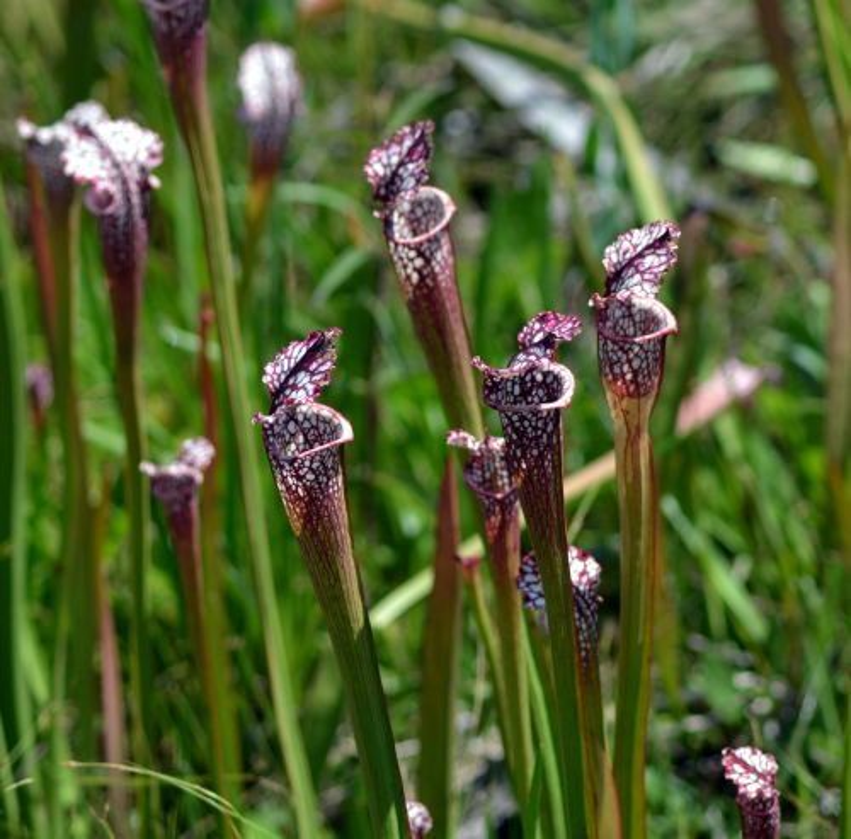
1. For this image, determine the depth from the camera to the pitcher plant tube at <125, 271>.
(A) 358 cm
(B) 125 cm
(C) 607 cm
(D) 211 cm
B
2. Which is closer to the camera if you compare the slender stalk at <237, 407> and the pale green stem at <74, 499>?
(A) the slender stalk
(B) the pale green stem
A
